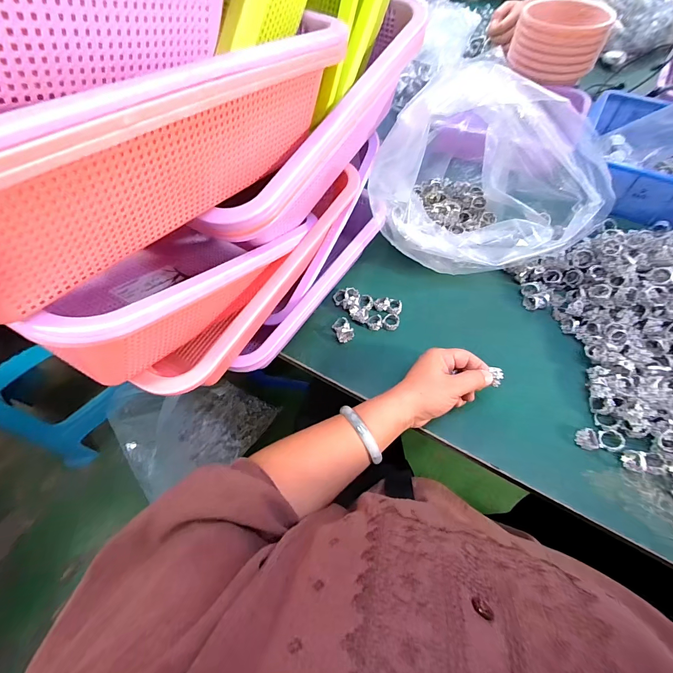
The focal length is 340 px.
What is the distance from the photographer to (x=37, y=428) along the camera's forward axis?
973 millimetres

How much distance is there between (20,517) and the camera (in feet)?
3.367

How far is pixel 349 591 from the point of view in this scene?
188 mm

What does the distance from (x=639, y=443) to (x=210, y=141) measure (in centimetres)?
50.3

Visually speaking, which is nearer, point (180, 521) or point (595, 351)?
point (180, 521)

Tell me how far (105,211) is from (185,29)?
94 millimetres

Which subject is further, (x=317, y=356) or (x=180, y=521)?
(x=317, y=356)

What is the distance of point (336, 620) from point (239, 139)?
0.956ft

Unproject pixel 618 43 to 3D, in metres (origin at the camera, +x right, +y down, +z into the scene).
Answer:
(0.618, -0.643, 0.722)

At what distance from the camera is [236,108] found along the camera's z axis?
220 mm

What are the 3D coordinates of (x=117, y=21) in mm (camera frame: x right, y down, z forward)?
(-87, -126, 136)

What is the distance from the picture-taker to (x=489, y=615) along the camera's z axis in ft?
0.624

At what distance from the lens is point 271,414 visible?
1.085 metres

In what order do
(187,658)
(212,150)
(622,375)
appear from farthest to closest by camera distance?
(622,375), (212,150), (187,658)

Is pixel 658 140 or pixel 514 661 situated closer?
pixel 514 661

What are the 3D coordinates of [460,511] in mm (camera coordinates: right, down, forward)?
(138, 194, 381)

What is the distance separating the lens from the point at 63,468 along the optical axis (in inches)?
41.89

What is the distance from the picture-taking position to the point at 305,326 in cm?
46.8

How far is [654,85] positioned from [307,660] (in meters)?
0.885

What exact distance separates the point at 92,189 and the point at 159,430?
0.728 m

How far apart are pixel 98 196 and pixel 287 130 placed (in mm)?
149

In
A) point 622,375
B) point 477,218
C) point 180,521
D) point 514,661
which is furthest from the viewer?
point 477,218

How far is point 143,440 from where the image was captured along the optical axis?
745mm
